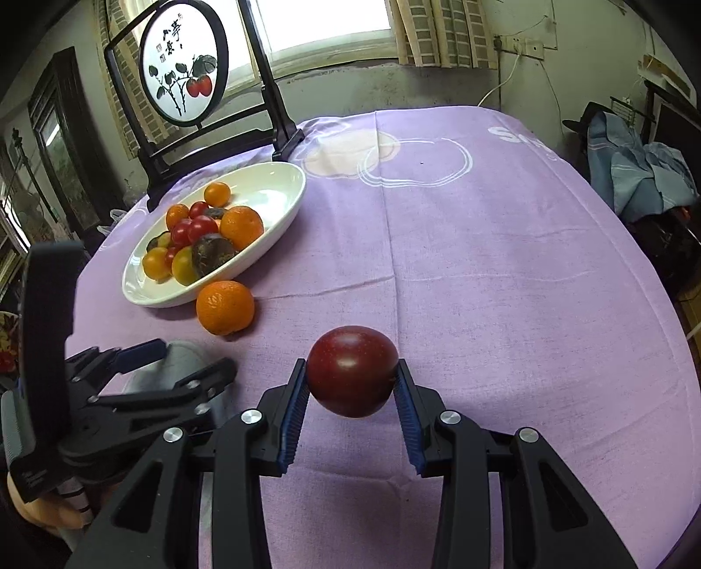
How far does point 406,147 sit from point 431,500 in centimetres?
39.0

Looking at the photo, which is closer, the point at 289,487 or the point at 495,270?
the point at 289,487

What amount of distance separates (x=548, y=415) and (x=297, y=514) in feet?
0.49

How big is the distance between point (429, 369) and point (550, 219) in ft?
0.64

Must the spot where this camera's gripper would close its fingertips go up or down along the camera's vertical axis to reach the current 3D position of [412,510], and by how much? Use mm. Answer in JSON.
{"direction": "down", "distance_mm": 70}

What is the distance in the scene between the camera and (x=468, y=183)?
0.26 m

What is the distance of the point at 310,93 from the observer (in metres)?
0.82

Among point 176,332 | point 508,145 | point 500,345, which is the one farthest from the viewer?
point 508,145

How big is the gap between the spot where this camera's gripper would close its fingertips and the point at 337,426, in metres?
0.04

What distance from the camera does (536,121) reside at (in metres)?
0.74

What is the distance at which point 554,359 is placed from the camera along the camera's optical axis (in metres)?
0.13

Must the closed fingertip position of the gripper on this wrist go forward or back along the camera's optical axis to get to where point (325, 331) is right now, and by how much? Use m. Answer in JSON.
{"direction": "forward", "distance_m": 0.056}

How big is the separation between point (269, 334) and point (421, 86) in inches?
41.50

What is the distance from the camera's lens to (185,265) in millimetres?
209

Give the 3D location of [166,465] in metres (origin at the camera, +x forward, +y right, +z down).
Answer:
(0.050, -0.050, 0.045)

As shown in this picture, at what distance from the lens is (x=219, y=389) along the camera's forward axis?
0.470 ft

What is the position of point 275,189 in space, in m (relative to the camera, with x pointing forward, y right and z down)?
(0.315, -0.098, -0.138)

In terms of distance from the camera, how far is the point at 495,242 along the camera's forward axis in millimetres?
198

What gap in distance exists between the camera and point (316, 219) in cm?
27.2

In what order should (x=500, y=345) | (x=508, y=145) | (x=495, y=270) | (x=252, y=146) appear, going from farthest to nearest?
1. (x=252, y=146)
2. (x=508, y=145)
3. (x=495, y=270)
4. (x=500, y=345)

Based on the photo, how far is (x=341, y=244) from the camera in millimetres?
238

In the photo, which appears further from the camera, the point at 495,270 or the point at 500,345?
the point at 495,270

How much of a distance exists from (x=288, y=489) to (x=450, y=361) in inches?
4.73

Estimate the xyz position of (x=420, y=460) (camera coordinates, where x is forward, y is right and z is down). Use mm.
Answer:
(65, 19, 46)

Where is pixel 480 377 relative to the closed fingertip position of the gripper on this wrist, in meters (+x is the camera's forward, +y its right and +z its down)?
(0.009, 0.073, 0.009)

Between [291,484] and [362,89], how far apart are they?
3.711 ft

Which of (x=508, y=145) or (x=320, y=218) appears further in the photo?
(x=508, y=145)
